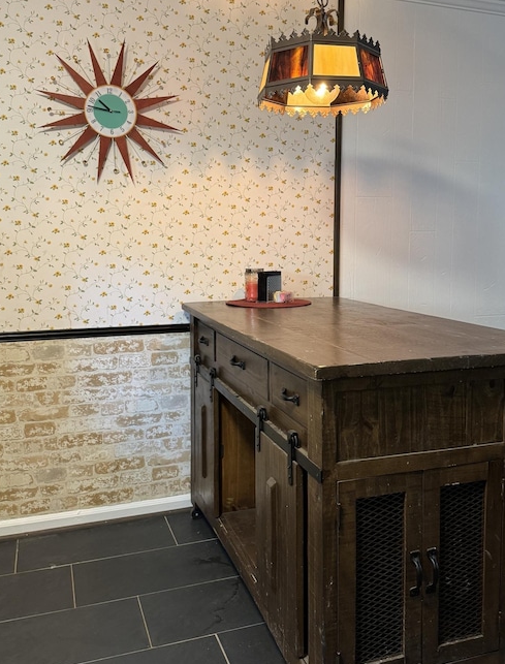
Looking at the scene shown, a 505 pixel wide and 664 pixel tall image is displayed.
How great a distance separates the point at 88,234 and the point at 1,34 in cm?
86

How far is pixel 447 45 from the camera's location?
122 inches

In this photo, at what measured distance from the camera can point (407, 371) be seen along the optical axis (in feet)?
4.62

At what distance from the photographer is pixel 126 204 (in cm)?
271

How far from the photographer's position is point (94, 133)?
2.63 metres

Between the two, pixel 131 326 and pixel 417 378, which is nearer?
pixel 417 378

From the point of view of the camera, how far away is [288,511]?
1.63 m

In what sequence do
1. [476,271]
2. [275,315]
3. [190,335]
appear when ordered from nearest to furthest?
[275,315], [190,335], [476,271]

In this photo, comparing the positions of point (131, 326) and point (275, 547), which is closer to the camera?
point (275, 547)

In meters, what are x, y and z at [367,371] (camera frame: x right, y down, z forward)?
(0.26, 0.09, 1.38)

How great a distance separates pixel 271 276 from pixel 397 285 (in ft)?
2.70

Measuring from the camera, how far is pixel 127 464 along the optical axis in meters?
2.85

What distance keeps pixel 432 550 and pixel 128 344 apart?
1.68 metres

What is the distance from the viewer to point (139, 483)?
9.46ft

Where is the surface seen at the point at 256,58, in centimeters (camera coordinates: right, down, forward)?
(2, -127, 281)

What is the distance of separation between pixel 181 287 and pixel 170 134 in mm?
684

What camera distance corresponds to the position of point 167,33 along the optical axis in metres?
2.67

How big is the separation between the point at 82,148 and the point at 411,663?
2.22 m

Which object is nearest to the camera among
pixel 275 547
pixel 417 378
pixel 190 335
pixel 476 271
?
pixel 417 378

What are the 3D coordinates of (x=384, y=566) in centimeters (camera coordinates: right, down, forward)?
(32, 57, 152)

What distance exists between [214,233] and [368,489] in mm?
1666

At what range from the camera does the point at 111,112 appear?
104 inches

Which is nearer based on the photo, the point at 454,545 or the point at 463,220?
the point at 454,545
